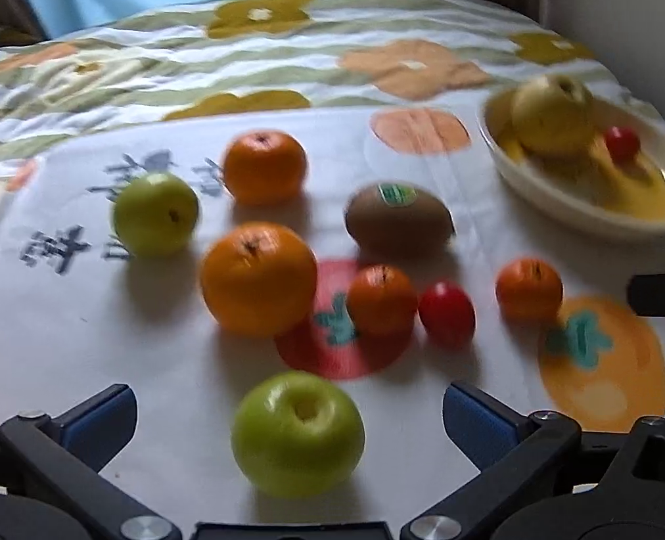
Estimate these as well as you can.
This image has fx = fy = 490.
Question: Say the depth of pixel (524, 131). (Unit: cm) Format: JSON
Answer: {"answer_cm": 35.1}

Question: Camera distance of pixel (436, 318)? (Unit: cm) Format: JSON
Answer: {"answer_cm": 23.9}

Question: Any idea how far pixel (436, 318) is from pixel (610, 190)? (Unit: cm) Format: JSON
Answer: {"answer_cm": 21.2}

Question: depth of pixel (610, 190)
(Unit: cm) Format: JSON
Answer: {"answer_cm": 33.7}

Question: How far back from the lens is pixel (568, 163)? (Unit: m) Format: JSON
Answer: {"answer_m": 0.358}

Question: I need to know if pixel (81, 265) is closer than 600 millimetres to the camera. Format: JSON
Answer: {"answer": true}

